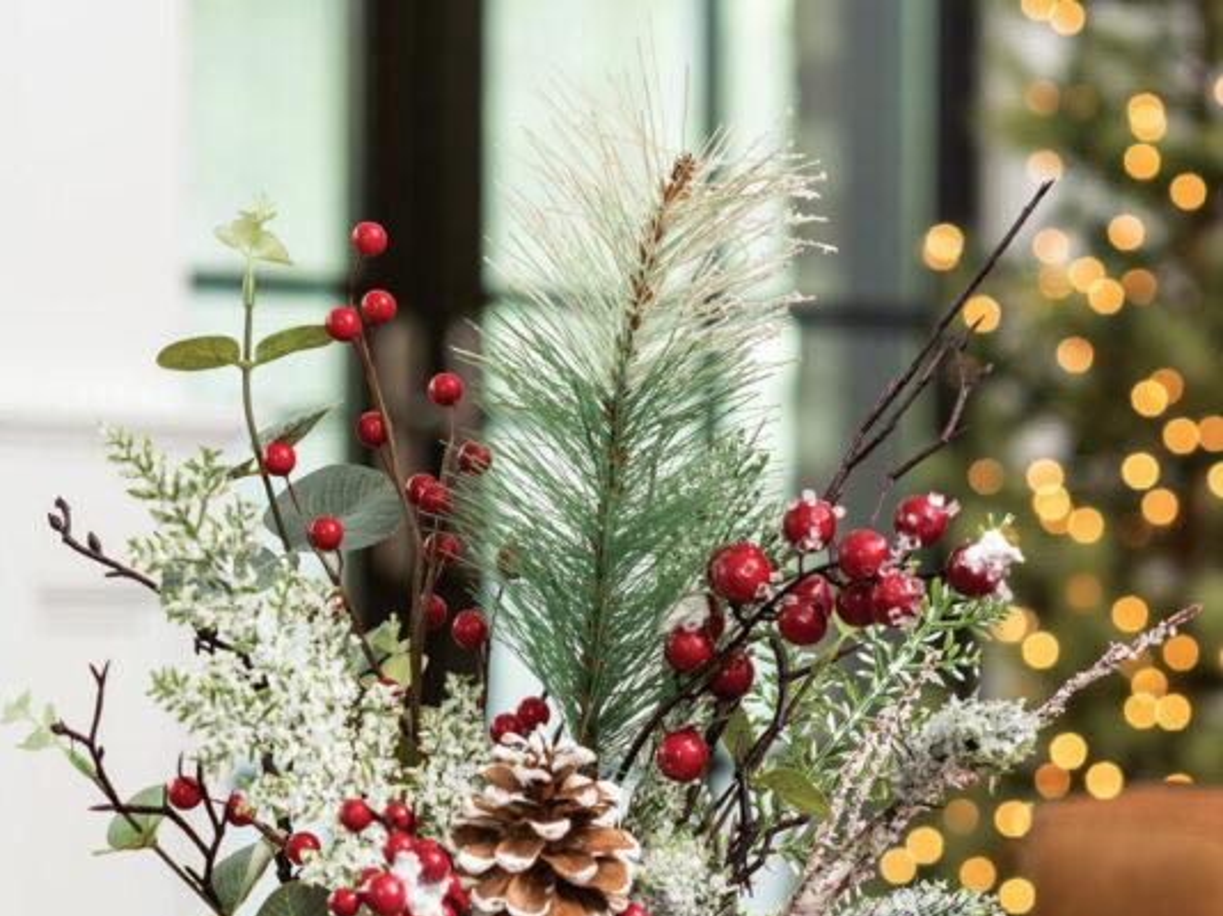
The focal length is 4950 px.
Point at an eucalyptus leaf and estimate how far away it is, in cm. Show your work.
Pixel: (349, 502)
Edges: (294, 488), (401, 514)
Apparent size = √((401 − 294)² + (514 − 488)²) = 110 px
Actual size ≈ 3.8 cm
Depth = focal length × actual size ÷ apparent size = 4950 × 3.8 ÷ 110 = 171.0 cm
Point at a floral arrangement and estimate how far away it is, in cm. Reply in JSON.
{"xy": [642, 738], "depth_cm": 164.9}
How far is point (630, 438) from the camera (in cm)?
167.4
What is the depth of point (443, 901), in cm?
158.5
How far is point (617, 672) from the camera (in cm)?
167.1
